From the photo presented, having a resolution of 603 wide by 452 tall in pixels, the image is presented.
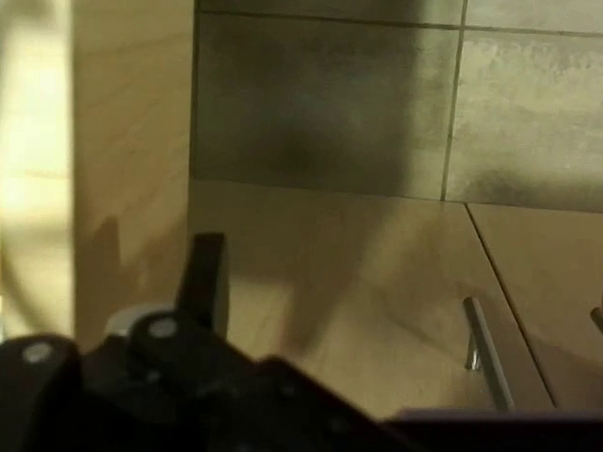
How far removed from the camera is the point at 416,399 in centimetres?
43.2

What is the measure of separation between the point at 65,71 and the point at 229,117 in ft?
2.679

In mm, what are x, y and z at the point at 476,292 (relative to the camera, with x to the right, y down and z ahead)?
(147, 55, 597)

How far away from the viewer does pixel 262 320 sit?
1.709 feet

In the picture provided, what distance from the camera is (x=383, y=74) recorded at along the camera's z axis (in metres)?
0.927

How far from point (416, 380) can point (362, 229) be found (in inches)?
11.60

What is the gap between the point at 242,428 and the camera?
0.089 meters

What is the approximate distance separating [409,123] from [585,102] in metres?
0.226

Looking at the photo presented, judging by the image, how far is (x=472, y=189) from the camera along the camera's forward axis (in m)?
0.962

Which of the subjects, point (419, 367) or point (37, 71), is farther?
point (419, 367)

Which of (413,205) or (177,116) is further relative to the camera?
(413,205)

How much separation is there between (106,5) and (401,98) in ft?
2.589

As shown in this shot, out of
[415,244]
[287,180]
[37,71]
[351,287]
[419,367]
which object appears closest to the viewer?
[37,71]

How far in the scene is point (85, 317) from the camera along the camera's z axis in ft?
0.611

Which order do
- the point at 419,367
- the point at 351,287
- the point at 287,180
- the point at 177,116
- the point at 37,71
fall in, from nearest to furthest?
the point at 37,71 < the point at 177,116 < the point at 419,367 < the point at 351,287 < the point at 287,180

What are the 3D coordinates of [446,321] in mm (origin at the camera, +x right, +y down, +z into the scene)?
(109, 72, 537)

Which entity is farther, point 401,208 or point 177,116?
point 401,208

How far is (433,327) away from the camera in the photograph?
52.9 cm

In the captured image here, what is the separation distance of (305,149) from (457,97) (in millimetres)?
214

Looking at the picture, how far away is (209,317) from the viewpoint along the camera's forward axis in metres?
0.125

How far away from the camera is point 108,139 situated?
0.188 meters

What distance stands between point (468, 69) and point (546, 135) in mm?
137

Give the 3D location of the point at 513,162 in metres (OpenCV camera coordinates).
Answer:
(0.283, -0.086, 0.945)
